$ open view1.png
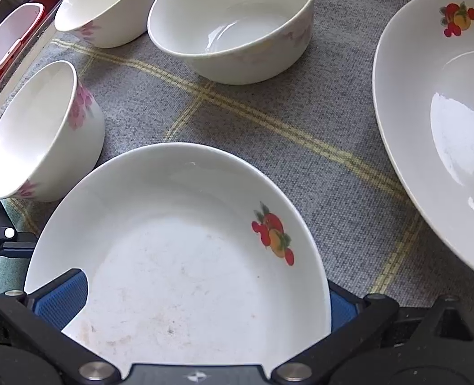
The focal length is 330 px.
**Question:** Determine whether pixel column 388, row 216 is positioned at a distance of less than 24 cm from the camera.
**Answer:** yes

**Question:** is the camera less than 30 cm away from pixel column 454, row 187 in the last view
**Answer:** yes

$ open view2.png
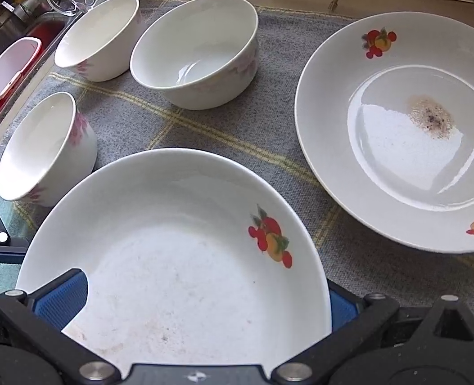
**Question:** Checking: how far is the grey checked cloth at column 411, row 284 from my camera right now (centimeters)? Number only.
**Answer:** 16.5

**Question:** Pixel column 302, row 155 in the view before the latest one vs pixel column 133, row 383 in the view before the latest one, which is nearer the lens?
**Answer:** pixel column 133, row 383 in the view before the latest one

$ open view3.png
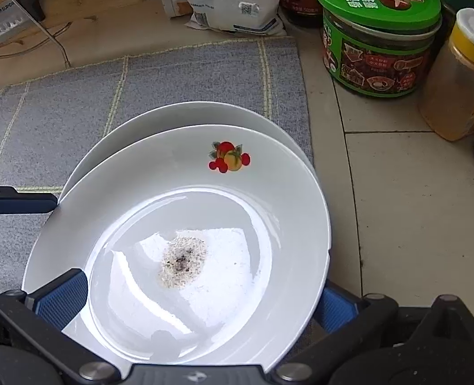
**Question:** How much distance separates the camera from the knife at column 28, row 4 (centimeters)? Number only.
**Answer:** 27.3

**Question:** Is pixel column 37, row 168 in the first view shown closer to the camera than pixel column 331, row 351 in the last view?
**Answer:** no

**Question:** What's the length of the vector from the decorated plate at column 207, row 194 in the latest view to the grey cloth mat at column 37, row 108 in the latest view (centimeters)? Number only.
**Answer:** 27.0

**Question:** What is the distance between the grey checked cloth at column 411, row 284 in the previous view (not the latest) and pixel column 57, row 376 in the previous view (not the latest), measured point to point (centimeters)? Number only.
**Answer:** 17.7

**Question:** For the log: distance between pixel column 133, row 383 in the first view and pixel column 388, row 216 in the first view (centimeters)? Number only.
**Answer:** 13.7

